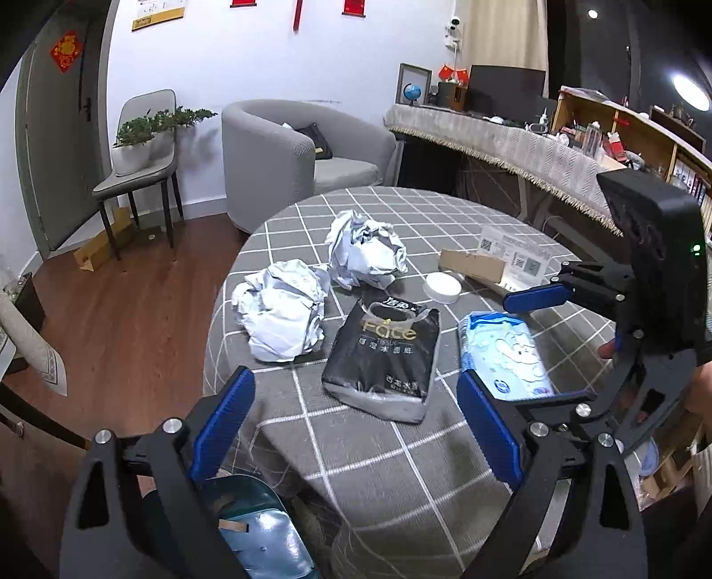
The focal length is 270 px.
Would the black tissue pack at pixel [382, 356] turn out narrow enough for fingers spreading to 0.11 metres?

Yes.

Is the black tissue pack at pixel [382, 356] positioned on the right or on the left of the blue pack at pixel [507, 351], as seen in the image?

Left.

